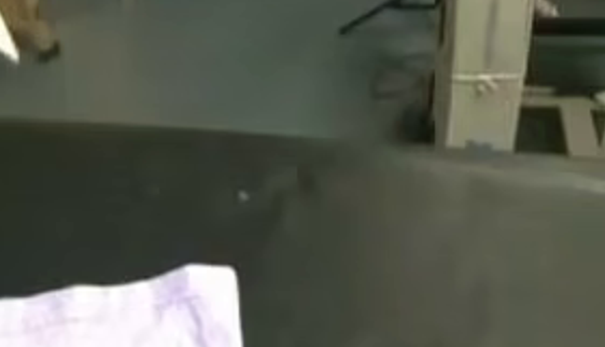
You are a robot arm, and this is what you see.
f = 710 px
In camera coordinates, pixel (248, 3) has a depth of 2.50 meters.
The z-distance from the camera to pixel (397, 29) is 2.27 meters.
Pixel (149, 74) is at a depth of 2.14 meters.
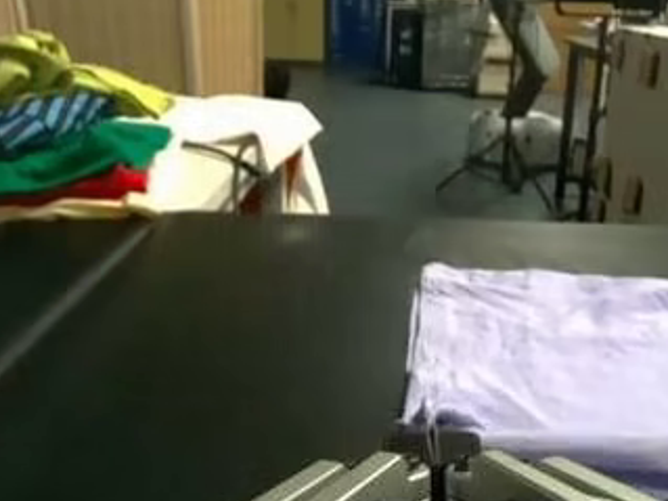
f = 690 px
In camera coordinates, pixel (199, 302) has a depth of 0.46 meters.
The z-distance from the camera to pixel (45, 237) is 0.57 meters.
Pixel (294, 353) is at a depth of 0.39 meters.
